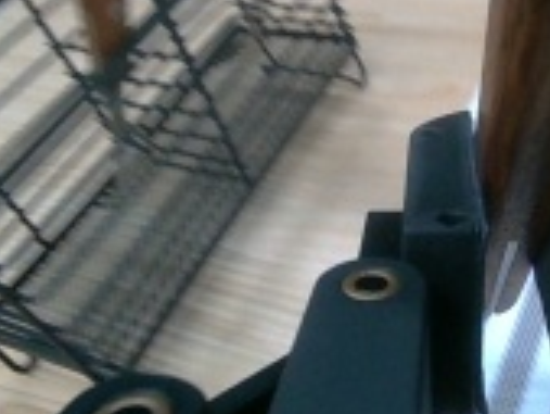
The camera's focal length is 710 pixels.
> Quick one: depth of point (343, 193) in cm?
34.3 cm
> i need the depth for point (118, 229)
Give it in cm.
37.7 cm
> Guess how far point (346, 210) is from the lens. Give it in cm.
33.5 cm
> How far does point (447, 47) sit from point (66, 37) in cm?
28.9 cm
